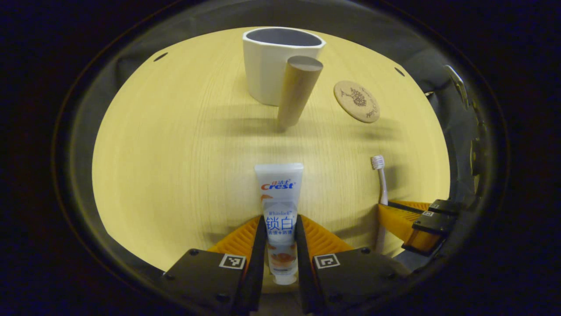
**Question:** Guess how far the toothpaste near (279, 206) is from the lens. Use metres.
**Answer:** 0.133 metres.

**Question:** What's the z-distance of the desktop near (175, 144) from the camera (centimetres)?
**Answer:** 15.1 centimetres.

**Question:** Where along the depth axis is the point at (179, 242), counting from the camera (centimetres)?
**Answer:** 12.4 centimetres.

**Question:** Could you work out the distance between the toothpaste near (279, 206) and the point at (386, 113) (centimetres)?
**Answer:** 28.2 centimetres.

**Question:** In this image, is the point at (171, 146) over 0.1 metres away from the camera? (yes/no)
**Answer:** Yes.

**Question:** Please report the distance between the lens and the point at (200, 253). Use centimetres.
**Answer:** 6.2 centimetres.

